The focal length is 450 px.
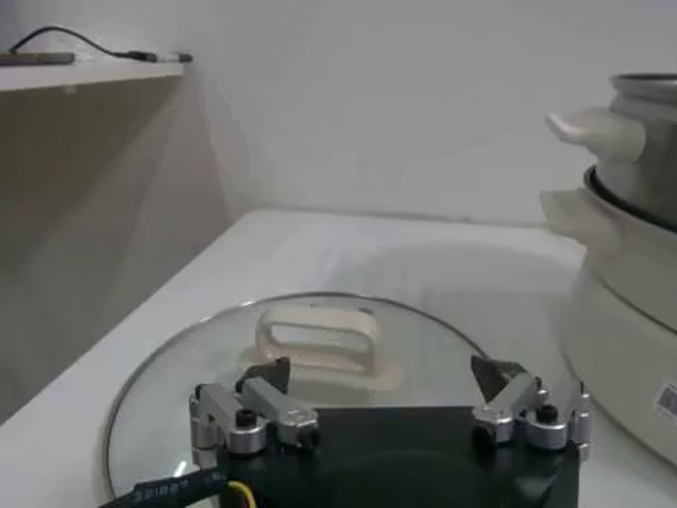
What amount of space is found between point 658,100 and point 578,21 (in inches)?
14.66

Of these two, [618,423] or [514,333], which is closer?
[618,423]

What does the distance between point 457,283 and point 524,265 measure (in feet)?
0.333

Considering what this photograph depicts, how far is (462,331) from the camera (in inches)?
16.18

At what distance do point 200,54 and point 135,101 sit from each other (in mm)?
130

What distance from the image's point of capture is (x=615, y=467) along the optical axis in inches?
10.81

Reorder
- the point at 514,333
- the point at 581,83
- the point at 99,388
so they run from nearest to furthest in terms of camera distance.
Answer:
the point at 99,388
the point at 514,333
the point at 581,83

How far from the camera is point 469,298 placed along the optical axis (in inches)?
18.22

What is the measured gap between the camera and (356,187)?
0.680 m

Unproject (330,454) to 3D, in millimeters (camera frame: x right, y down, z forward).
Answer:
(-3, 66, 148)

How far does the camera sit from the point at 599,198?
29.1cm

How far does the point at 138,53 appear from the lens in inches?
23.83

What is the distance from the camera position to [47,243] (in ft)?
2.725

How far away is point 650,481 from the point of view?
26.5 centimetres

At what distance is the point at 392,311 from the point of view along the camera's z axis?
17.10 inches

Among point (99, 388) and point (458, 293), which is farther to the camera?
point (458, 293)

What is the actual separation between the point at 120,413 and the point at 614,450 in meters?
0.336

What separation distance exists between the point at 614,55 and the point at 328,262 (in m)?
0.432

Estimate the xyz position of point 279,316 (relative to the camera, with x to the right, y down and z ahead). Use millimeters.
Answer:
(-40, 43, 312)

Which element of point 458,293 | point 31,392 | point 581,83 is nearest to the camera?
point 458,293

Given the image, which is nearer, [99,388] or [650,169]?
[650,169]

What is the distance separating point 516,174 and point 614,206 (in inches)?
14.31

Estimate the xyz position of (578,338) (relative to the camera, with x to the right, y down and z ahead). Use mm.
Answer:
(185, 65, 339)
